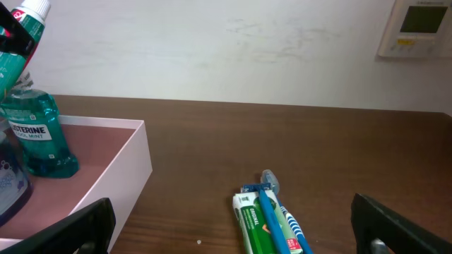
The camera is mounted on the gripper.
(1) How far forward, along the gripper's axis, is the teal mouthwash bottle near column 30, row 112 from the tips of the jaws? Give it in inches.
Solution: 7.7
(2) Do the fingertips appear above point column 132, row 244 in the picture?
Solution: yes
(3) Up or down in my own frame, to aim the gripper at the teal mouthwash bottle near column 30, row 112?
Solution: down
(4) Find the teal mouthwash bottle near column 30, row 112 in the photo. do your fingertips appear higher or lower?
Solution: lower
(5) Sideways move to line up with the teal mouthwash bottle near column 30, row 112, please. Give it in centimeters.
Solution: left 24.6
